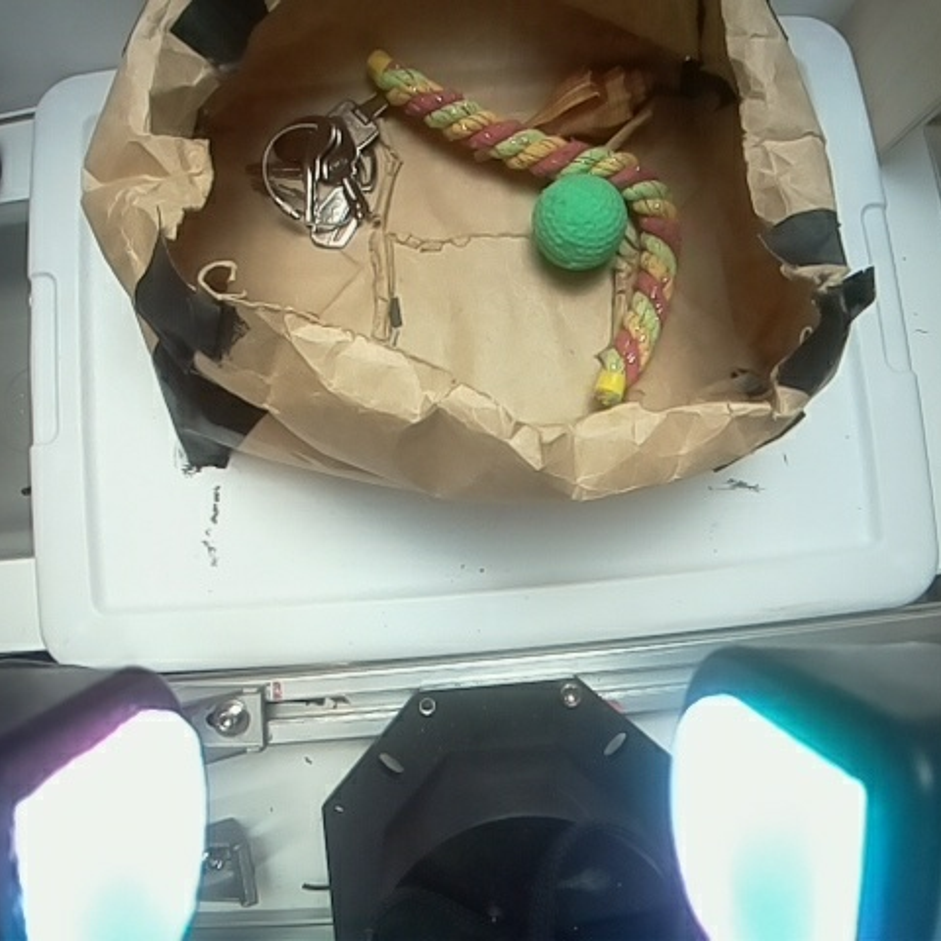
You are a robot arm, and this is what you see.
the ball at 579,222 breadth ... 4 centimetres
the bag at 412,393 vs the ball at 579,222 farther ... the ball
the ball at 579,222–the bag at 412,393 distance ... 14 centimetres
